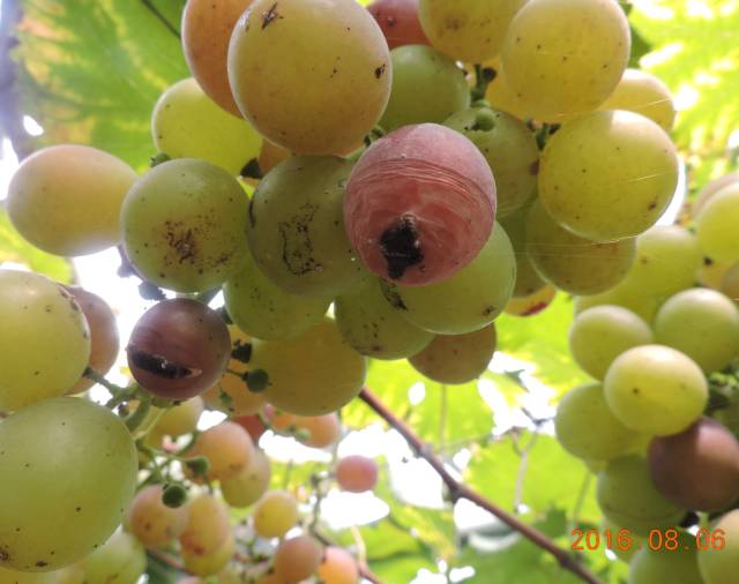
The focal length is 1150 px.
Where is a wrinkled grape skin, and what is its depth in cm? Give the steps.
Position in the image: (419, 204)
Endpoints: (389, 278), (450, 129)
Span in the image = √((450 − 389)² + (278 − 129)²) = 161 px
Actual span ≈ 2.0 cm
Distance from the camera = focal length × actual span ÷ span in the image = 1150 × 2.0 ÷ 161 = 14.3 cm
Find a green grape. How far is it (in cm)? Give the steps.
Position in the image: (305, 227)
Endpoints: (293, 156), (316, 296)
Span in the image = √((316 − 293)² + (296 − 156)²) = 142 px
Actual span ≈ 2.0 cm
Distance from the camera = focal length × actual span ÷ span in the image = 1150 × 2.0 ÷ 142 = 16.2 cm
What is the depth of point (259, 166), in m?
0.197
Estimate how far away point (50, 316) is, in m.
0.168
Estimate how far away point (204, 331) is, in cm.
16.7
